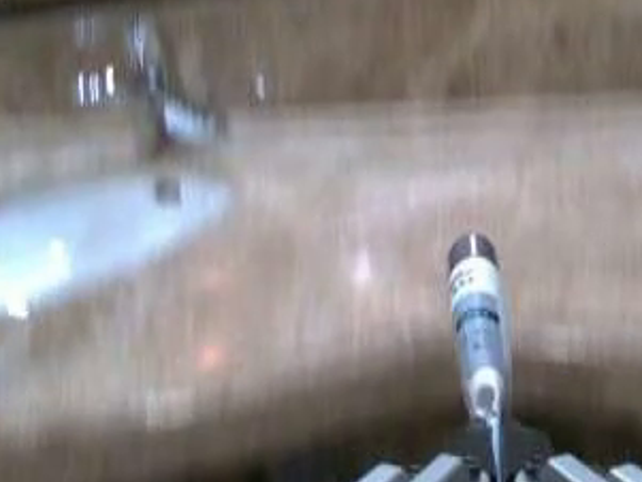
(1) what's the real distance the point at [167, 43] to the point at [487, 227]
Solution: Around 59 cm.
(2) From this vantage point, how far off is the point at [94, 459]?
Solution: 42 cm.
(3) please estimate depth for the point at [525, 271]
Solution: Around 44 cm.
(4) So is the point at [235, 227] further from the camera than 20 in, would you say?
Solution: yes
